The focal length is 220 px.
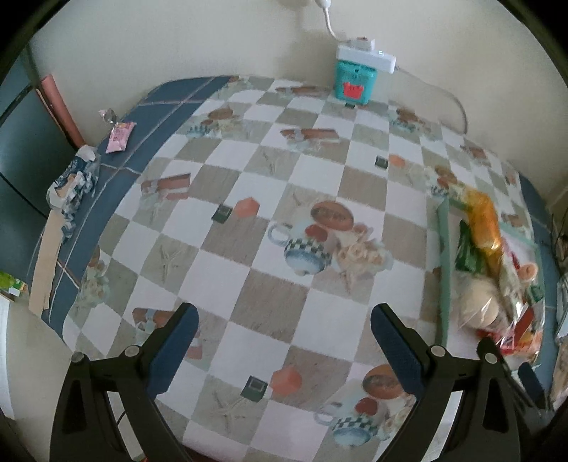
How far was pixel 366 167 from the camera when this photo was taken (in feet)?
0.933

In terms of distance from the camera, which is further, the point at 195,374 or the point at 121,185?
the point at 121,185

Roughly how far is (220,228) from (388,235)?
20.1 centimetres

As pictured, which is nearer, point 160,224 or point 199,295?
point 199,295

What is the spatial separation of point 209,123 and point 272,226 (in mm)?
253

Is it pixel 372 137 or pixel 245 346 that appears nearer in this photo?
pixel 245 346

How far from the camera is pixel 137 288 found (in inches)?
8.61

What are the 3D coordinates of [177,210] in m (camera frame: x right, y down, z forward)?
(-0.139, -0.045, 0.262)

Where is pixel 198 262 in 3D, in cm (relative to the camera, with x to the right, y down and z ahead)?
(-9.5, 2.1, 23.2)

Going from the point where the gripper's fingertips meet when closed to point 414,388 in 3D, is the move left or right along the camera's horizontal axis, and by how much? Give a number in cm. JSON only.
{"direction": "right", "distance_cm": 5.0}

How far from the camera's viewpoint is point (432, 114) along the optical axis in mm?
353

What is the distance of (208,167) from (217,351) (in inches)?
9.57

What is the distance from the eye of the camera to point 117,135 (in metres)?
0.310

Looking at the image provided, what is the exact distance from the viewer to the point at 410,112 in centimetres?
35.7

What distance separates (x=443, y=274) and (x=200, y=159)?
1.211ft

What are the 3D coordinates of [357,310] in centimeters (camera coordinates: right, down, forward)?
(7.6, 6.7, 20.7)

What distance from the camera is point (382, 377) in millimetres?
175

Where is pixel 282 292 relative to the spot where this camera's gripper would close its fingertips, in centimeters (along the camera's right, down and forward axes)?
(-0.1, 1.4, 8.7)

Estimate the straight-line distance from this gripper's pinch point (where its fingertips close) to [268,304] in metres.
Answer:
0.087

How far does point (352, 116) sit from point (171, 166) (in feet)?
1.079

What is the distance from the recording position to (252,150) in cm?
30.2

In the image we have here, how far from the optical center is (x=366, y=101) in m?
0.355

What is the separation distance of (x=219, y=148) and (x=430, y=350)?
1.134 ft

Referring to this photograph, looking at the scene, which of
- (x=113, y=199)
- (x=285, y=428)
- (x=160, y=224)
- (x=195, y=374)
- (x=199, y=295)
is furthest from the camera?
(x=113, y=199)

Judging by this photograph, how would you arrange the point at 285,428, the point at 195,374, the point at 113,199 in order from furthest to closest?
the point at 113,199
the point at 195,374
the point at 285,428

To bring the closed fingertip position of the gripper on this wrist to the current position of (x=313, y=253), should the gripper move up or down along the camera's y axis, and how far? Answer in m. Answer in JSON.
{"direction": "up", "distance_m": 0.025}

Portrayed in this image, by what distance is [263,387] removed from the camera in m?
0.175
